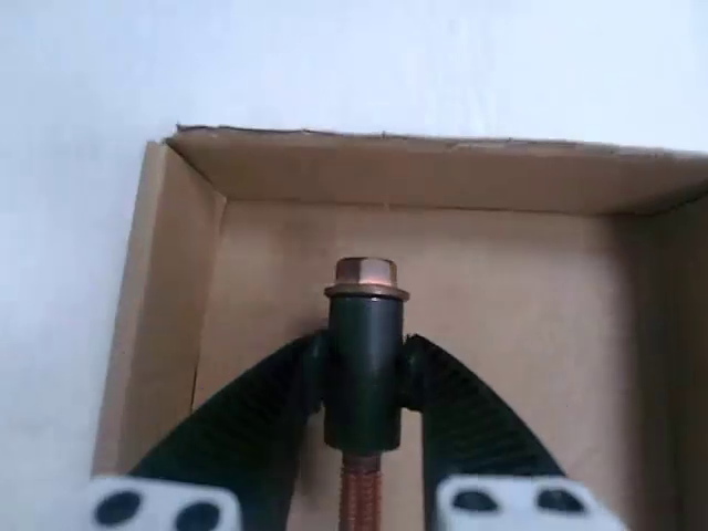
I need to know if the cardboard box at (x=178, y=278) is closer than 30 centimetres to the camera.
yes

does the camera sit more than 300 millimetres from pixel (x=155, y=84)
no

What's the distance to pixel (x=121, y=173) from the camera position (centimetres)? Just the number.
19.0

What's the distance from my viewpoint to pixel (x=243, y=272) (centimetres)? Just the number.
17.4

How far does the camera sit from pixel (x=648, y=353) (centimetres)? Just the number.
16.2

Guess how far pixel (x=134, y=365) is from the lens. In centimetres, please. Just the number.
12.9

